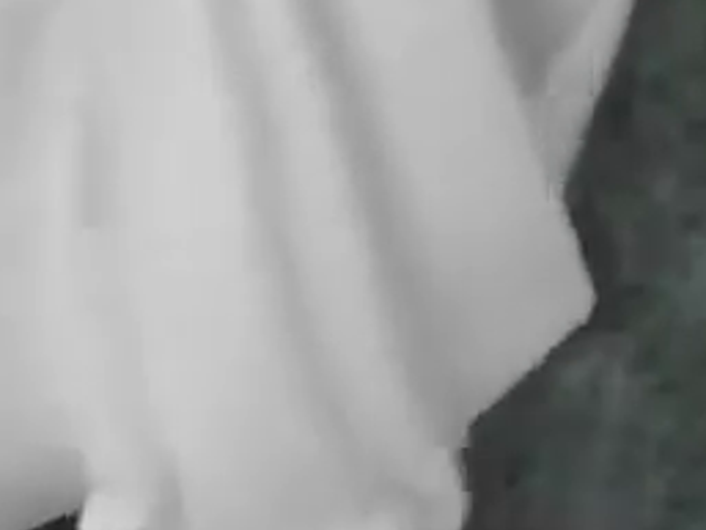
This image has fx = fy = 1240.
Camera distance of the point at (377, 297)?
3.7 in
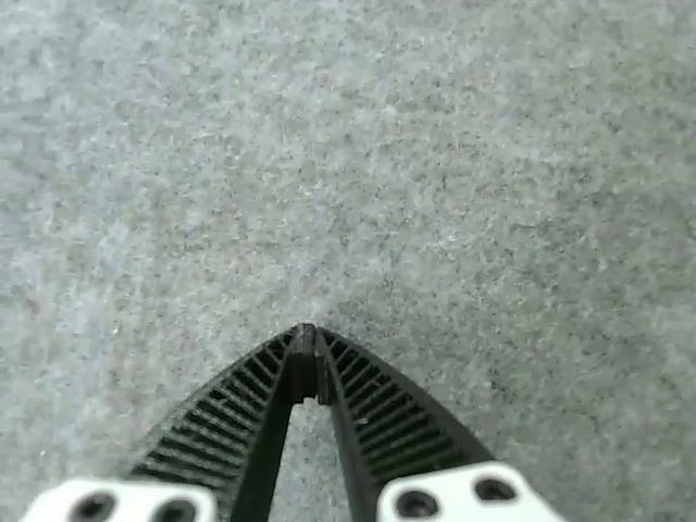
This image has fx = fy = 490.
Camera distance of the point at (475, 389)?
5.1 in
